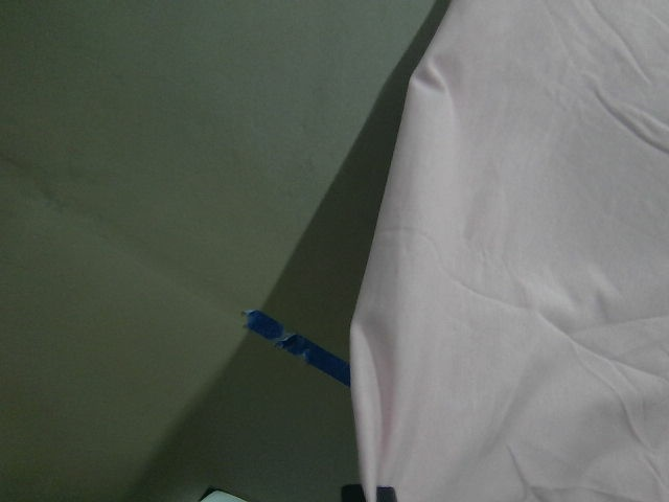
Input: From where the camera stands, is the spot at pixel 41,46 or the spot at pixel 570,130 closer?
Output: The spot at pixel 41,46.
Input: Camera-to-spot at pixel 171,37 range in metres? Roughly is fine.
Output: 0.22 metres.
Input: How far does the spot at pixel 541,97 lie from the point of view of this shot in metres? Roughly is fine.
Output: 0.24 metres.
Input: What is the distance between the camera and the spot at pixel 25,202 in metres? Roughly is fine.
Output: 0.22 metres.
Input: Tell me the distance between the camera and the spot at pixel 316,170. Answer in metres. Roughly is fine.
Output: 0.23 metres.
